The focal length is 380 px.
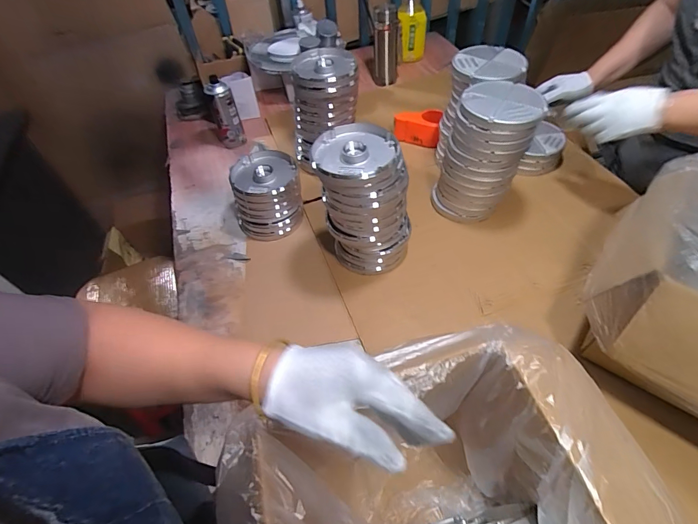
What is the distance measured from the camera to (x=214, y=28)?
3.708ft

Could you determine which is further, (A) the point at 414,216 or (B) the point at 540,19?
(B) the point at 540,19

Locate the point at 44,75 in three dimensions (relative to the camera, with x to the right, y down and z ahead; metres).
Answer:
(-0.861, -0.526, 1.062)

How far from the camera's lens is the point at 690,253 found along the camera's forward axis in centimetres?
39.0

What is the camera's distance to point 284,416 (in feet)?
0.869

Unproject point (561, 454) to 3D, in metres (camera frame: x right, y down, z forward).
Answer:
(0.181, 0.164, 0.321)

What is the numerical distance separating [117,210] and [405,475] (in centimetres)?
129.0

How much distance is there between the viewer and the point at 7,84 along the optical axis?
41.07 inches

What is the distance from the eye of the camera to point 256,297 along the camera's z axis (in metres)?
0.696

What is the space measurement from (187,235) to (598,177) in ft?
2.916

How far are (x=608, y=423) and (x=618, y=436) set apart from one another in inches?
0.51

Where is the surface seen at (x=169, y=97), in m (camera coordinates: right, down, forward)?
(-0.522, -0.477, 1.092)

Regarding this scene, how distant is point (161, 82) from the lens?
3.668ft

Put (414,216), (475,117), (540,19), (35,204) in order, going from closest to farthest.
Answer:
(475,117) < (414,216) < (35,204) < (540,19)

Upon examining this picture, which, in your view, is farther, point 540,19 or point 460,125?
point 540,19

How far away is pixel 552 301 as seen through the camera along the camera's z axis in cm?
64.5

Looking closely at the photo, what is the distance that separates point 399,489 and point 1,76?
1.405 metres

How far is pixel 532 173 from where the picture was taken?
81.5 centimetres

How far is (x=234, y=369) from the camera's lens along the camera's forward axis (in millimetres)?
292

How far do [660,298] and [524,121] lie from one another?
12.71 inches

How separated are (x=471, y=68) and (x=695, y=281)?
50.4 centimetres

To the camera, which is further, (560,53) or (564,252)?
(560,53)

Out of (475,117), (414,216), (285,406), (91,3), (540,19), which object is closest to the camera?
(285,406)
